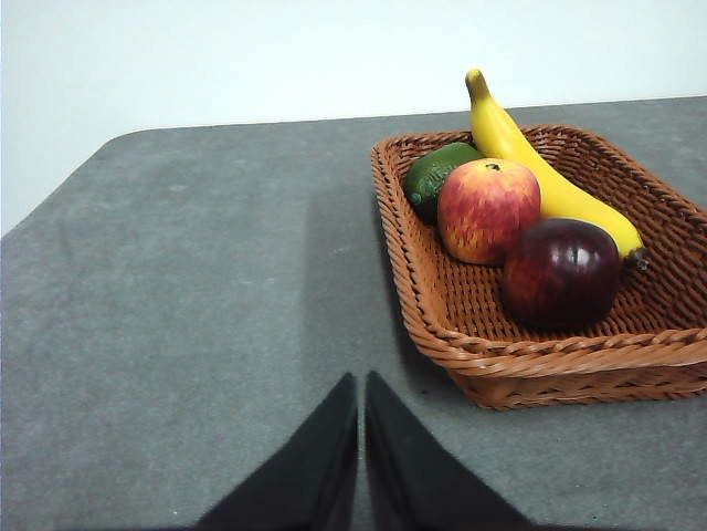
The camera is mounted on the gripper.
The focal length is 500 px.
Give me the depth of the green fruit at column 436, row 177.
[A] 20.9 cm
[B] 38.4 cm
[C] 70.8 cm
[B] 38.4 cm
Give me the depth of the banana at column 548, row 170.
[A] 7.9 cm
[B] 17.3 cm
[C] 38.1 cm
[C] 38.1 cm
Give me the depth of the plum at column 560, row 272.
[A] 46.7 cm
[B] 26.6 cm
[C] 144.0 cm
[D] 82.0 cm
[B] 26.6 cm
Give me the depth of the apple at column 488, row 209.
[A] 32.2 cm
[B] 18.1 cm
[A] 32.2 cm
